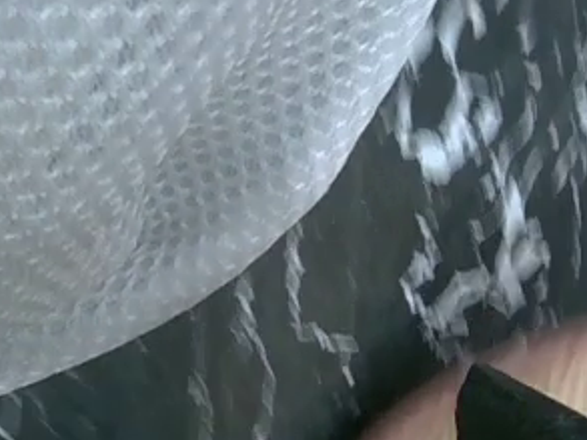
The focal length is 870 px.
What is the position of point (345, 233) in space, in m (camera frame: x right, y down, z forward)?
(0.011, 0.003, 0.196)

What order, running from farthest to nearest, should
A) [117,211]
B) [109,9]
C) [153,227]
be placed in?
[153,227] > [117,211] > [109,9]

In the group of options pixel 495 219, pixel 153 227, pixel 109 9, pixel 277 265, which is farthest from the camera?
pixel 495 219

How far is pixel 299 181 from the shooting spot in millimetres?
164

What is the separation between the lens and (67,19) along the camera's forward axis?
101mm

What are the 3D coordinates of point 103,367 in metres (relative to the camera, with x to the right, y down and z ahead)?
(-0.038, 0.030, 0.171)

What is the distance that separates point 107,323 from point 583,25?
0.437 feet

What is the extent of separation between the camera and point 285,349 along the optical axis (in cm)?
20.1

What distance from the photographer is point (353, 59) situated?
6.10 inches

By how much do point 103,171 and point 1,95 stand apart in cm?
2.3

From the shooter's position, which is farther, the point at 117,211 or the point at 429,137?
the point at 429,137

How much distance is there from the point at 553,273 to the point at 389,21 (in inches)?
4.75

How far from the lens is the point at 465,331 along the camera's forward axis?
238mm

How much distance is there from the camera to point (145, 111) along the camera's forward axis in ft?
0.388

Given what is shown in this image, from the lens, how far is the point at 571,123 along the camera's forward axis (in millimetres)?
227

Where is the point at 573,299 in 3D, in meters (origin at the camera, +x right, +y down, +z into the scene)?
(0.082, 0.024, 0.262)

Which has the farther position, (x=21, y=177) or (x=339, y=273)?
(x=339, y=273)

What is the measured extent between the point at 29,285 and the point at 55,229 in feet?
0.044

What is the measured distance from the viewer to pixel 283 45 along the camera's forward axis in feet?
0.465

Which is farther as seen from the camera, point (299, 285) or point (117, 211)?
point (299, 285)

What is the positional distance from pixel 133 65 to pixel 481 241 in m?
0.135

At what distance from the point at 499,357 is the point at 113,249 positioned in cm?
14.6

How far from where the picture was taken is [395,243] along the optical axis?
207 millimetres
